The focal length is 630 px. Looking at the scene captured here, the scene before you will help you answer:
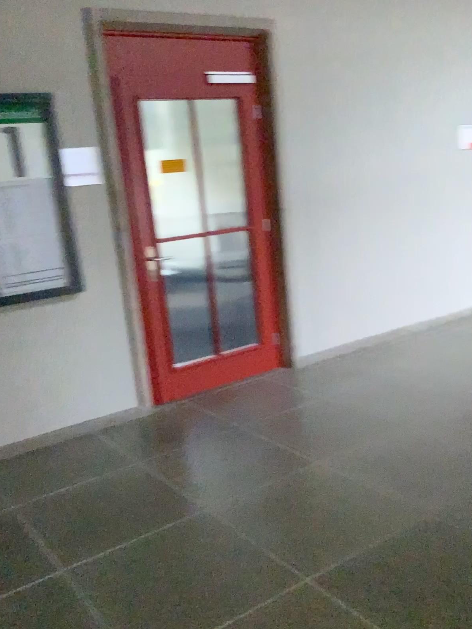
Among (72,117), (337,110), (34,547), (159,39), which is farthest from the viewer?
(337,110)

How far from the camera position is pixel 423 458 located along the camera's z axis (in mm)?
3127

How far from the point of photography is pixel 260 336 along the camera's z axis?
189 inches

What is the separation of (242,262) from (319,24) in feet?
6.01

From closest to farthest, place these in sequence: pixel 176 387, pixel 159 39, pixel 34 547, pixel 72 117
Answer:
1. pixel 34 547
2. pixel 72 117
3. pixel 159 39
4. pixel 176 387

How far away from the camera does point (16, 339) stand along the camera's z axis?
3664 mm

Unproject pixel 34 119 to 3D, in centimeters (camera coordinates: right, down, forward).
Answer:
(-114, -110, 358)

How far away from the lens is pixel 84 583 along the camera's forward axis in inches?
92.9

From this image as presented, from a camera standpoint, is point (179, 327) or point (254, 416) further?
point (179, 327)

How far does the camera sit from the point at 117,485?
315cm

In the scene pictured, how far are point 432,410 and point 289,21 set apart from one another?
2901 mm

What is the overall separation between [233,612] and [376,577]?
1.74 ft

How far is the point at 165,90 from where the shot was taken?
413cm

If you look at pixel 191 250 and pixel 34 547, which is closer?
pixel 34 547

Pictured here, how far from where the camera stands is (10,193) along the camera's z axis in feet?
11.6

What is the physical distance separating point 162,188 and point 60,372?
4.55 feet

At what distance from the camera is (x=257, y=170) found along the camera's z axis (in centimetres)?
456

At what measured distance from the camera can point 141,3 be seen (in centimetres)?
390

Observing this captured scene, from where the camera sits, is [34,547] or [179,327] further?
[179,327]

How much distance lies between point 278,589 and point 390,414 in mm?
1729

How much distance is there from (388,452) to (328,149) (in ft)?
8.50

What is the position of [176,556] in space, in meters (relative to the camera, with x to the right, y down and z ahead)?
(-0.23, 0.96, 2.48)

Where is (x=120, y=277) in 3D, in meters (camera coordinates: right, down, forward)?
(-0.74, -0.24, 4.07)
